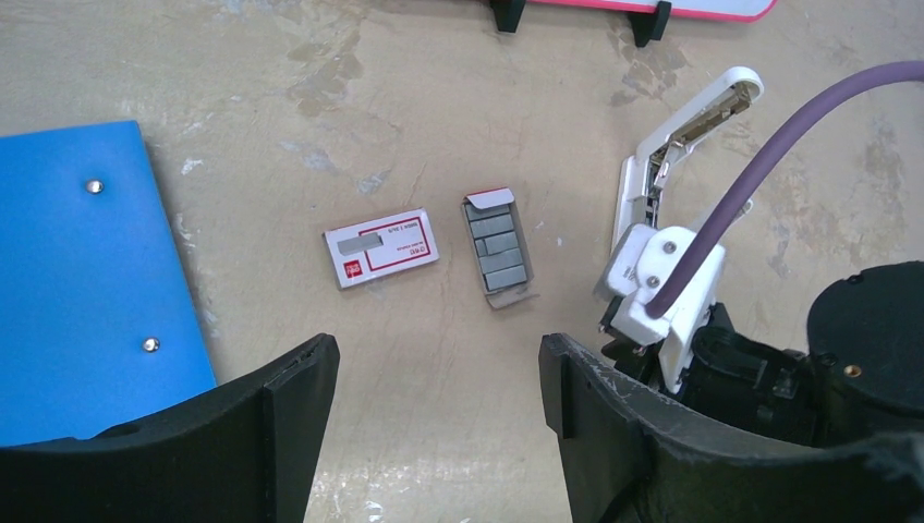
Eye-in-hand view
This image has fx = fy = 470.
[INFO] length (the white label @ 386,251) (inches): 2.7
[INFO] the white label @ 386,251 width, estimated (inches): 1.4
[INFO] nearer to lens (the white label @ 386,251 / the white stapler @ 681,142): white label
